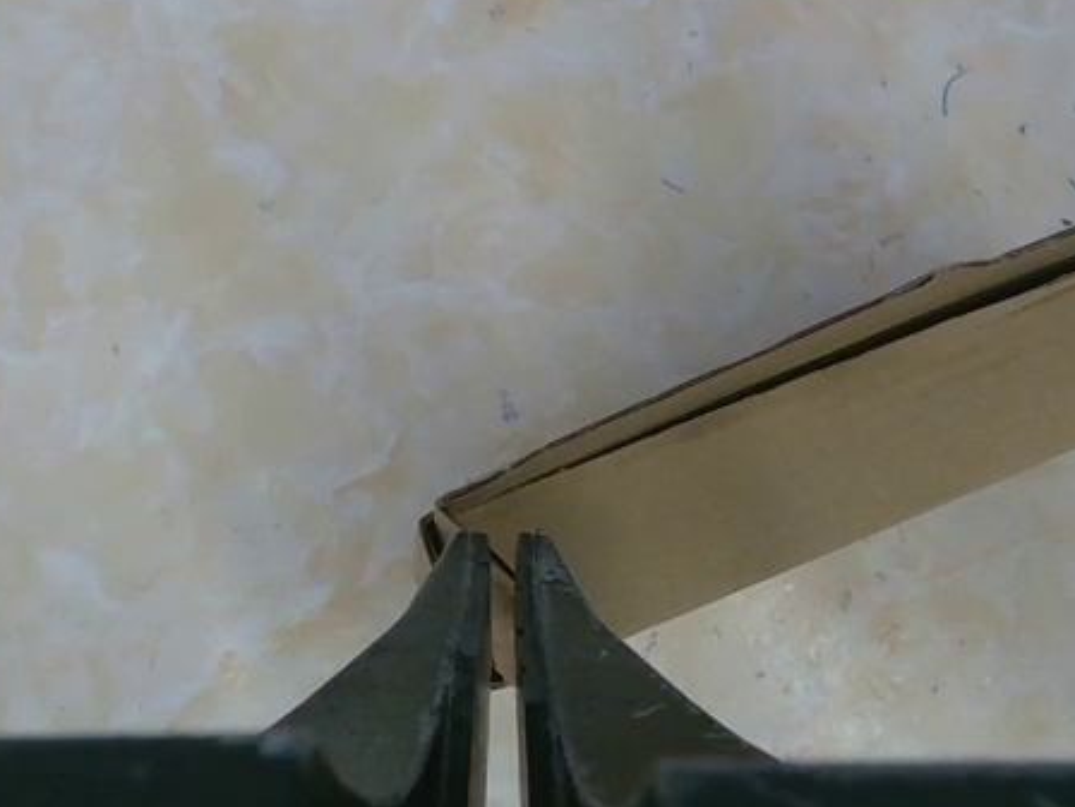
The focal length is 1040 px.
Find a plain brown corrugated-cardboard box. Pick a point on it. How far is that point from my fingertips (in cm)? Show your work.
Where the fingertips would meet: pixel (503, 563), depth: about 14.9 cm
Plain brown corrugated-cardboard box: pixel (1049, 342), depth: about 18.6 cm
Forward = object depth - fingertip depth = 18.6 - 14.9 = 3.7 cm
Right of the fingertips: about 9.8 cm
Down from the fingertips: about -3.5 cm
Distance = sqrt(forward^2 + right^2 + down^2) = sqrt(3.7^2 + 9.8^2 + (-3.5)^2) = 11.0 cm
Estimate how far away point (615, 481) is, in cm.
17.4
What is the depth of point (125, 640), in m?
0.29
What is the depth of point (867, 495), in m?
0.18
